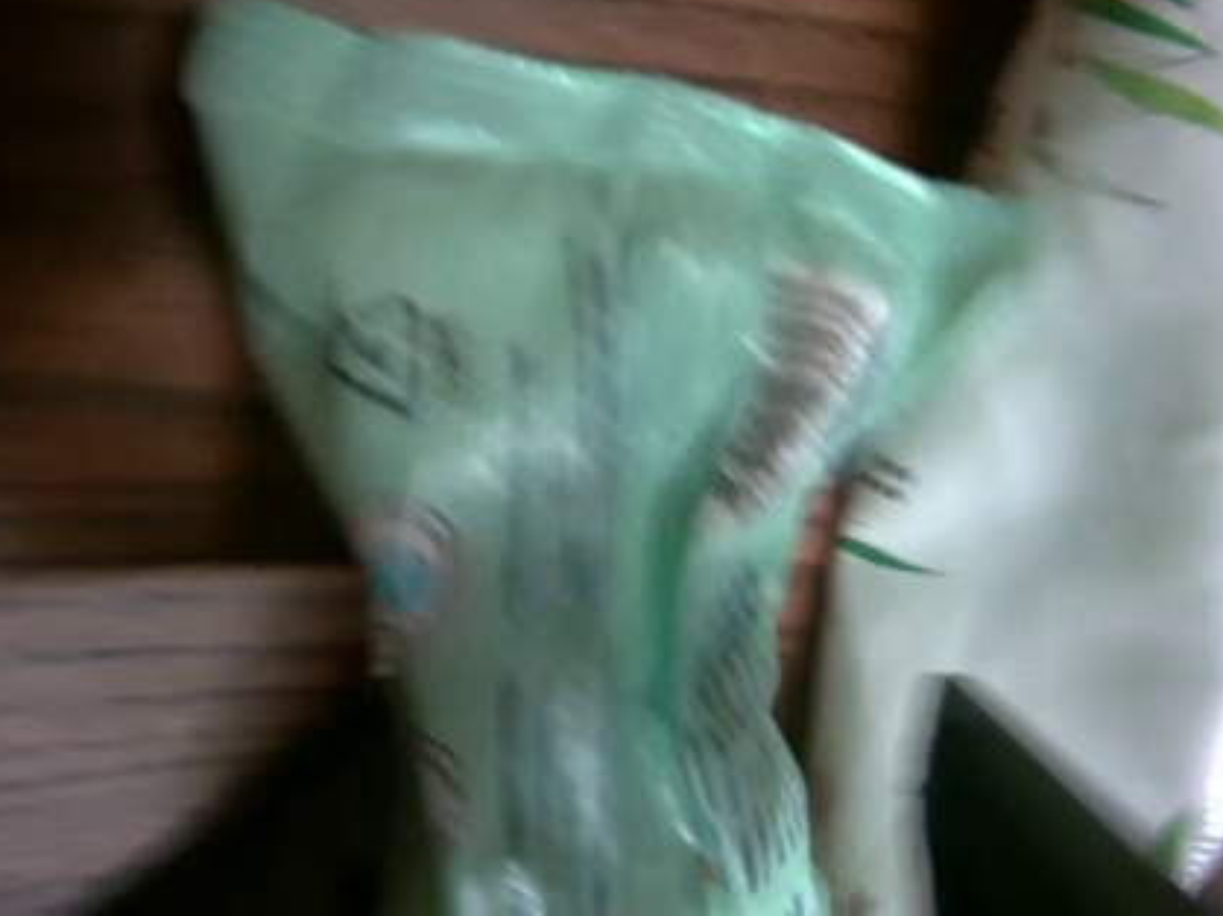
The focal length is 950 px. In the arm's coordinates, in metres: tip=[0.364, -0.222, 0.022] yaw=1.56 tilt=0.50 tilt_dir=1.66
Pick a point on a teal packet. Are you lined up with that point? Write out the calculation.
Teal packet: at (604, 291)
Where the gripper would land: (522, 575)
Offset right in the image ≈ 0.001 m
Offset up in the image ≈ 0.044 m
Image right, in the arm's axes = (cos(yaw), sin(yaw)) = (cos(1.56), sin(1.56)) = (0.011, 1.000)
Image up, in the arm's axes = (-sin(yaw), cos(yaw)) = (-1.000, 0.011)
Move = offset right × image right + offset up × image up = 0.001 × (0.011, 1.000) + 0.044 × (-1.000, 0.011) = (-0.044, 0.001) m
New position = tip + move = (0.364, -0.222) + (-0.044, 0.001) = (0.320, -0.221) m
Length of the move = √((-0.044)² + 0.001²) = 0.044 m
Lined up (within 0.02 m)? 0.044 ≥ 0.02, so no
